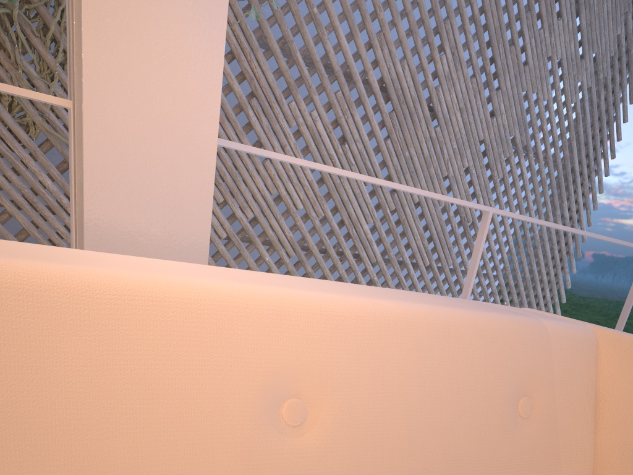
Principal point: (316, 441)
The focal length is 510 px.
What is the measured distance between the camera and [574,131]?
3.28m

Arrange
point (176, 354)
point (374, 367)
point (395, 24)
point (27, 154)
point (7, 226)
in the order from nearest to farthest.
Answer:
1. point (176, 354)
2. point (374, 367)
3. point (27, 154)
4. point (395, 24)
5. point (7, 226)

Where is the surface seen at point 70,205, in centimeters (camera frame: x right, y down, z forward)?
(-33, -32, 69)

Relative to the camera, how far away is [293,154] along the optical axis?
7.55 feet

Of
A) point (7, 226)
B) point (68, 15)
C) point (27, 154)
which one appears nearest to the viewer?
point (68, 15)

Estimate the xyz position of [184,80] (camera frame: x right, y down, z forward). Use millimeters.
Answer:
(-149, -407, 572)

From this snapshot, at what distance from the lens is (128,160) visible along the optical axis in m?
0.58

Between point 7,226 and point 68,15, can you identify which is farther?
point 7,226

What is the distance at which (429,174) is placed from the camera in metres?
2.78

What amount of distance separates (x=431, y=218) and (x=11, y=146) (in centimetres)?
207

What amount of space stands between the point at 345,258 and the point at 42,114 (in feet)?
4.90

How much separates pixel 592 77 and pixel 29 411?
411 centimetres

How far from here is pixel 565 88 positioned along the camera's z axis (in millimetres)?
3086

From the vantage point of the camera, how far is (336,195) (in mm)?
2493

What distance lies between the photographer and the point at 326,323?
36cm

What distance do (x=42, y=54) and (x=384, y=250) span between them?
69.9 inches

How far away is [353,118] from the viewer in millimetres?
2400

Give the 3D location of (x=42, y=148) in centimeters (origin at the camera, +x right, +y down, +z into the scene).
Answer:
(-98, -106, 183)

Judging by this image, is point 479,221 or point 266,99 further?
point 479,221

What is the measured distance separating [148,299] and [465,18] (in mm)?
3093

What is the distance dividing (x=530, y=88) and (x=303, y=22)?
60.8 inches

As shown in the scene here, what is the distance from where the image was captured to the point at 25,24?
163cm

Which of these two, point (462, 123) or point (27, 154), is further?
point (462, 123)
